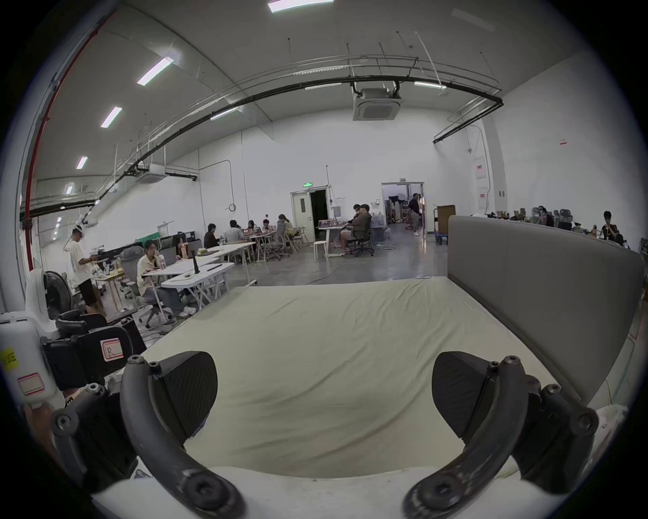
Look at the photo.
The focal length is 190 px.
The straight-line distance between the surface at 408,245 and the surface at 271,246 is 3.9m.
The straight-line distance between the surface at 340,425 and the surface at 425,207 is 7.7m.
